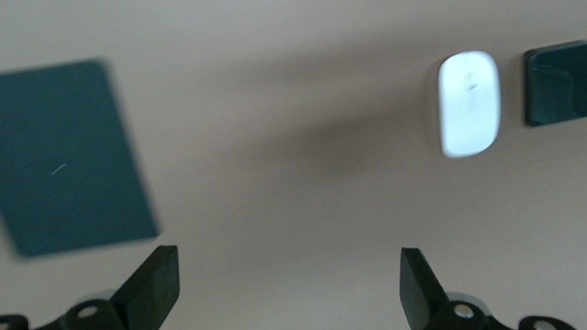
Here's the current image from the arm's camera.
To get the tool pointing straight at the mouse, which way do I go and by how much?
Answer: Shift it 17.5 cm to the right and 5.3 cm up.
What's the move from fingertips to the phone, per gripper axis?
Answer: 27.6 cm to the right, 7.4 cm up and 24.6 cm forward to reach the phone.
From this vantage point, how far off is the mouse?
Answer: Roughly 40.0 cm from the viewpoint.
